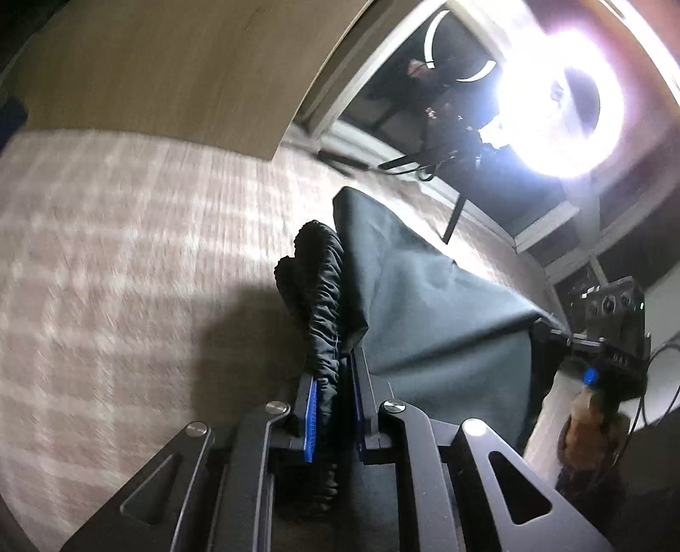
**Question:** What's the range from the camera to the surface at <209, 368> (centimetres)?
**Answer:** 14.5 centimetres, roughly.

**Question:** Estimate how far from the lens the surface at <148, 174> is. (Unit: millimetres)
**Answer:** I'd say 170 millimetres.

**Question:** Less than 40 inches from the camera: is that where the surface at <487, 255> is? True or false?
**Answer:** true

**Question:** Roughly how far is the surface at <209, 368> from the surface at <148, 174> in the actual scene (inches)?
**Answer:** My estimate is 6.9 inches.

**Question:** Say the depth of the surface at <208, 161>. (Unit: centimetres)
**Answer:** Its depth is about 21.4 centimetres.

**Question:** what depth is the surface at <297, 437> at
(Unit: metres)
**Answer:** It's 0.066 metres away.

